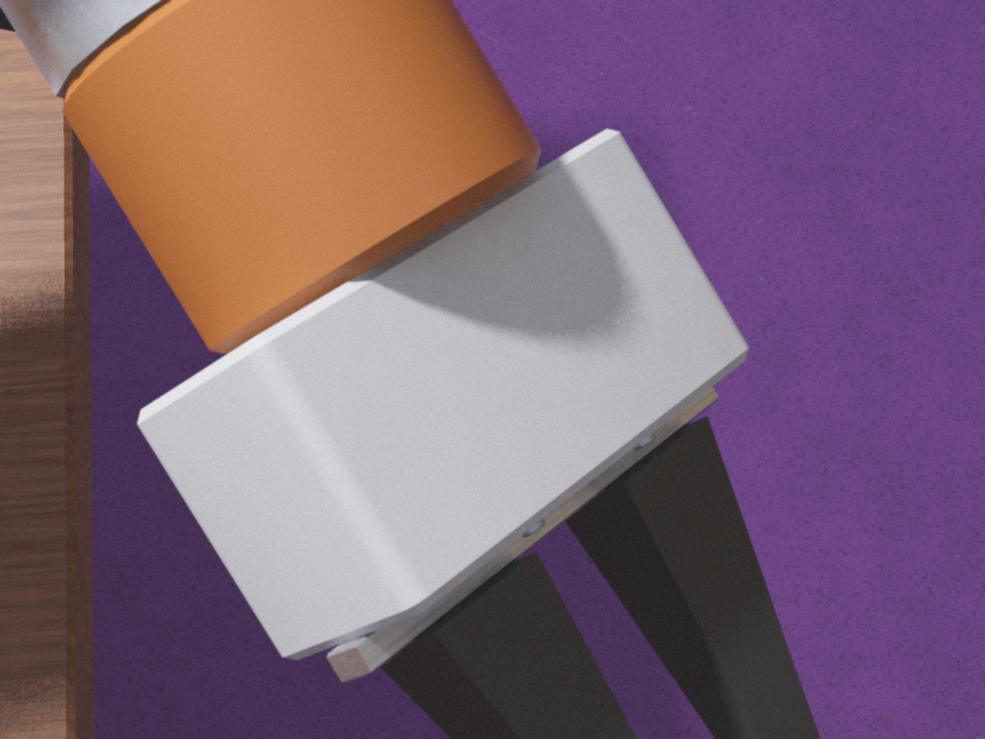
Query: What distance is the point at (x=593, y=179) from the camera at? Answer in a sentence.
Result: Its depth is about 0.379 metres.
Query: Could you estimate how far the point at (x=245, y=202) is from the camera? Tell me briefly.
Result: Approximately 0.338 metres.
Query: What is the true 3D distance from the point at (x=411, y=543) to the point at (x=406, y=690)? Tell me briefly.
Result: Looks like 0.041 metres.
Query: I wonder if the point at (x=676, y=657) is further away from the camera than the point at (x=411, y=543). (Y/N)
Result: Y
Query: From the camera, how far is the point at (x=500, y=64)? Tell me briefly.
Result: 1.259 metres or so.
